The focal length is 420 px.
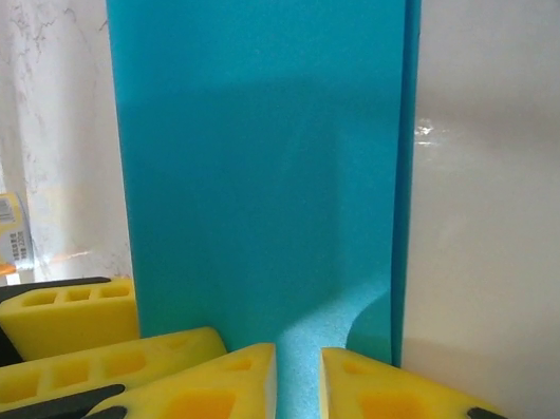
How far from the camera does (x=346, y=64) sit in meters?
0.077

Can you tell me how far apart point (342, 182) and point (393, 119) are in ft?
0.056

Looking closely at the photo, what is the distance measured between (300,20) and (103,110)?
12.3 cm

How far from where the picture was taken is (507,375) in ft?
0.211

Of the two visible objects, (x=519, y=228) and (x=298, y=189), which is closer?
(x=519, y=228)

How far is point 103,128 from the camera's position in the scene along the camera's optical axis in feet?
0.597

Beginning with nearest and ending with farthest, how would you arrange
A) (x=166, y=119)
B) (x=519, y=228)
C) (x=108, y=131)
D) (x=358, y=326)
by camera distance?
(x=519, y=228) → (x=358, y=326) → (x=166, y=119) → (x=108, y=131)

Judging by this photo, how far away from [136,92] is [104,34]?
57 millimetres

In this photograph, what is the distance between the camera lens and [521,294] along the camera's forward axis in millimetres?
61

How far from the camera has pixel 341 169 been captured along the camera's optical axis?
8.3 centimetres

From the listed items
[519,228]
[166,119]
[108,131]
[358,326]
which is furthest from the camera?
[108,131]

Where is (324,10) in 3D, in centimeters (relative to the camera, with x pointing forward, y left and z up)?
(7.9, -0.9, 3.8)

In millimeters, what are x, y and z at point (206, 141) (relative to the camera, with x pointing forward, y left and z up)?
(114, 20, 18)

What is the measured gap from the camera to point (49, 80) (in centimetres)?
23.3

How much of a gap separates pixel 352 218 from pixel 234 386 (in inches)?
1.50

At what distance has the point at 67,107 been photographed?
0.711 ft

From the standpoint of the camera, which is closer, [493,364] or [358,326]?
[493,364]

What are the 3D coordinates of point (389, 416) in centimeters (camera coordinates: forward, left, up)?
(7.1, -1.9, -3.6)

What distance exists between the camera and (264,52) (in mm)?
94

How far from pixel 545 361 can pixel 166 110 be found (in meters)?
0.108

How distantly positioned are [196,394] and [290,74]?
0.065m

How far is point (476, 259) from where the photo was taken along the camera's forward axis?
6.5 centimetres

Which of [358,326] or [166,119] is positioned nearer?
[358,326]
